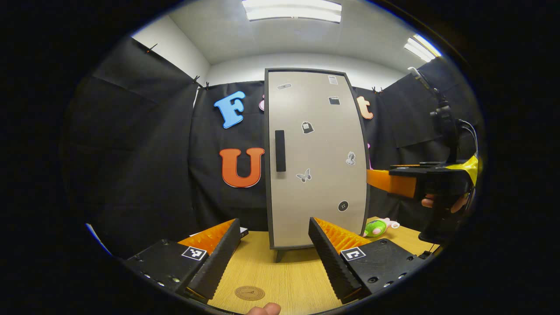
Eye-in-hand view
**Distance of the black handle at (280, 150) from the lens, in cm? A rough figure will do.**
The camera is 45 cm from the black handle at (280, 150).

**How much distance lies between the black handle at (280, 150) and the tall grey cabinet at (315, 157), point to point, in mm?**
~121 mm

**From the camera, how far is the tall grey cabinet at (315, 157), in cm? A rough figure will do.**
It's 46 cm away.

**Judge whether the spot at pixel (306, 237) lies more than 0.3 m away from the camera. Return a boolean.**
true

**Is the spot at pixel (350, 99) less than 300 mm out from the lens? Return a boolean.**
false

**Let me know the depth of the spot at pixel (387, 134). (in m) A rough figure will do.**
0.90 m, roughly.

